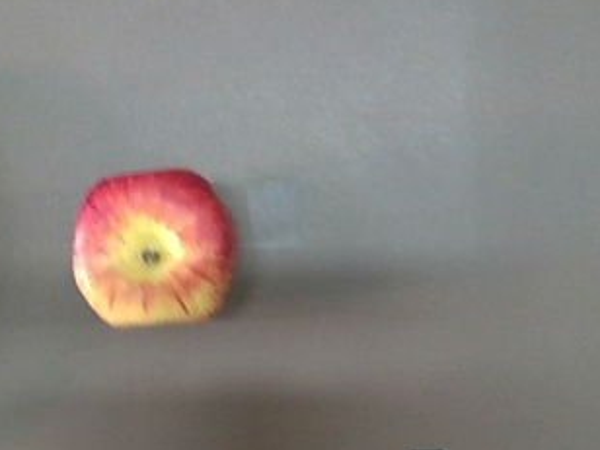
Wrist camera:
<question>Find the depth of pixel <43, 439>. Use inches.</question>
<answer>14.1 in</answer>
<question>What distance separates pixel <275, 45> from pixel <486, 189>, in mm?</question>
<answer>118 mm</answer>
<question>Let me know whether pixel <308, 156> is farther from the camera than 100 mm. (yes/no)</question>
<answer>yes</answer>
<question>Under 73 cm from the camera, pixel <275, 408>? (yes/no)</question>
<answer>yes</answer>
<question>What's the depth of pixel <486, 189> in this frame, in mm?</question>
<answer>355 mm</answer>
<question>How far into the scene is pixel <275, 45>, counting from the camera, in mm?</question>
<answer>347 mm</answer>
